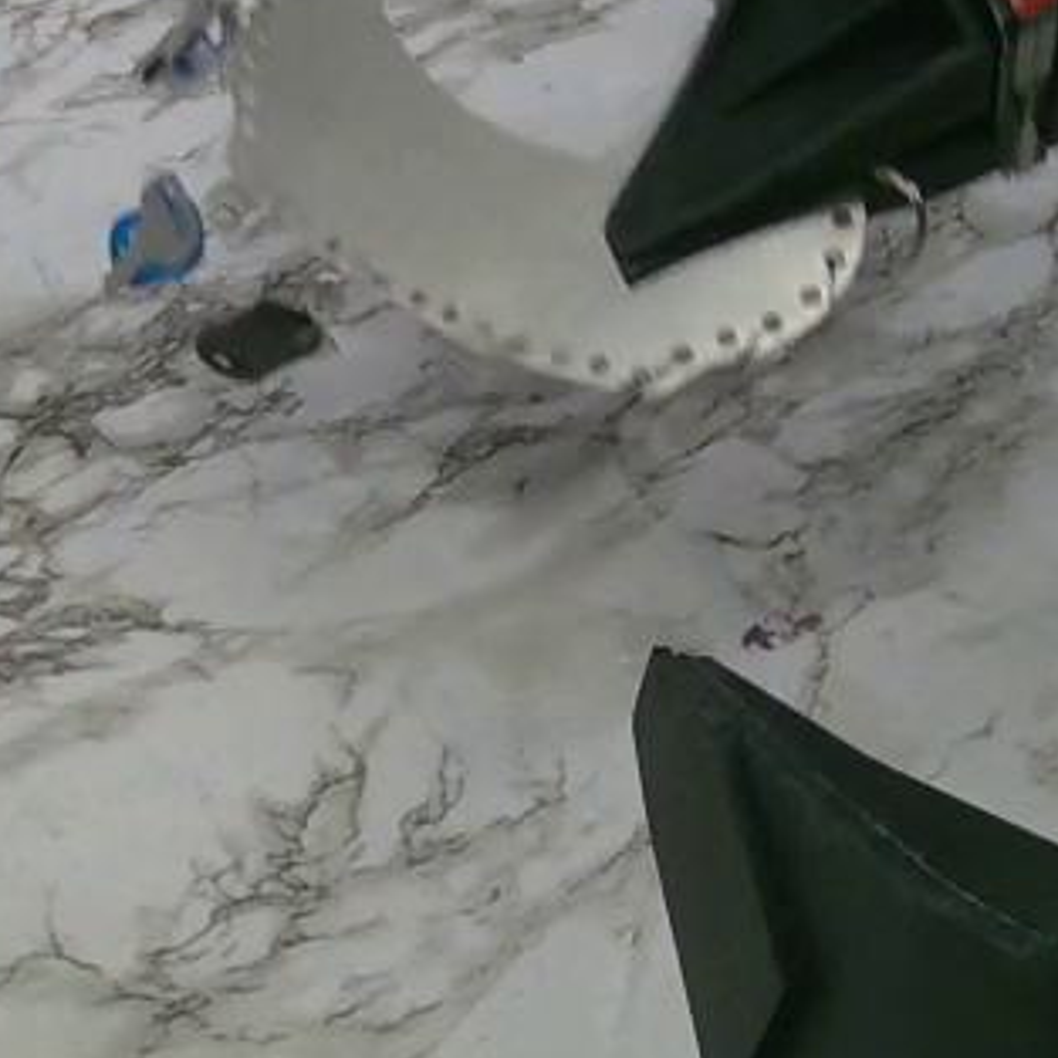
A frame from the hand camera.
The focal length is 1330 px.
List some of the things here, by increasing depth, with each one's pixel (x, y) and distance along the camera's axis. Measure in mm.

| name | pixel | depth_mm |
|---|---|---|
| small black part | [261, 339] | 461 |
| small blue gray part | [157, 241] | 477 |

